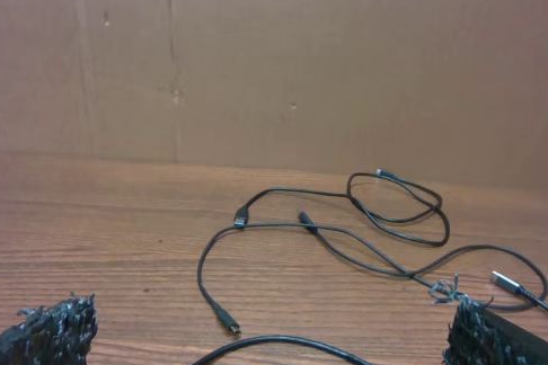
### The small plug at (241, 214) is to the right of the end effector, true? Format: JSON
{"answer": false}

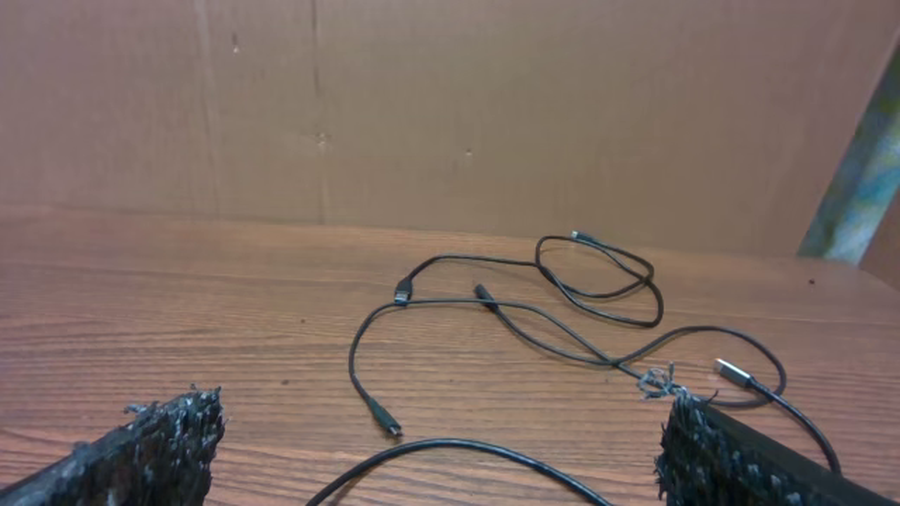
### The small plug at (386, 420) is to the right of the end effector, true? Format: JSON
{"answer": false}

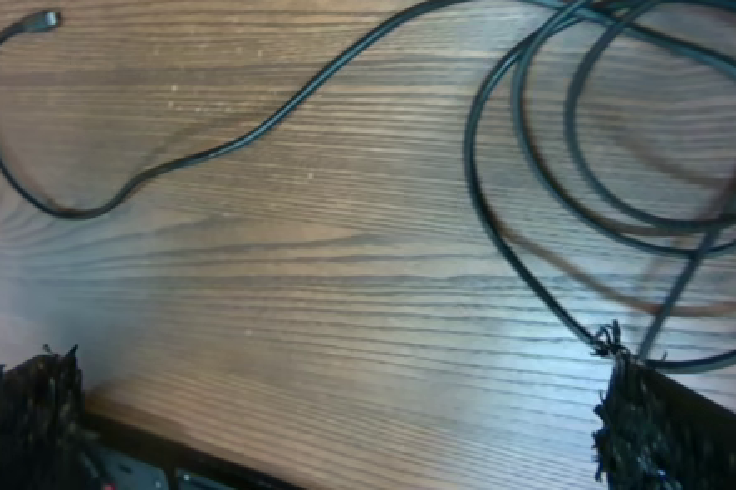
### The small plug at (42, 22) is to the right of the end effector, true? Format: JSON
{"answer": false}

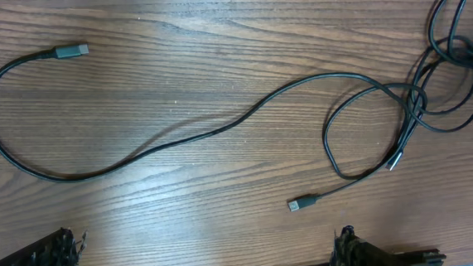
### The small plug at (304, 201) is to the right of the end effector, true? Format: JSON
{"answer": true}

